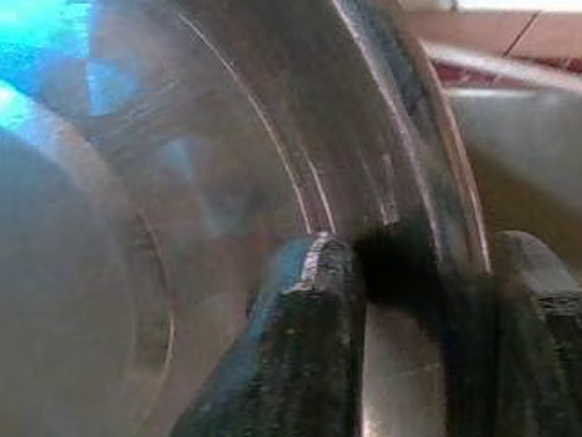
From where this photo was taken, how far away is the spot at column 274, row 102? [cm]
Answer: Its depth is about 10.7 cm.
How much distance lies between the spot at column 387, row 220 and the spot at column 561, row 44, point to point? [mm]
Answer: Just about 355 mm.
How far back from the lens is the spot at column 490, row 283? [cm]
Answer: Close to 8.3 cm.
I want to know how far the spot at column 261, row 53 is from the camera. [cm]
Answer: Maybe 10.3 cm.
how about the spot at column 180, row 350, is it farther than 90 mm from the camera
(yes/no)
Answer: yes
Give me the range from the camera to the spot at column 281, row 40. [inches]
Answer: Looks like 3.8 in.
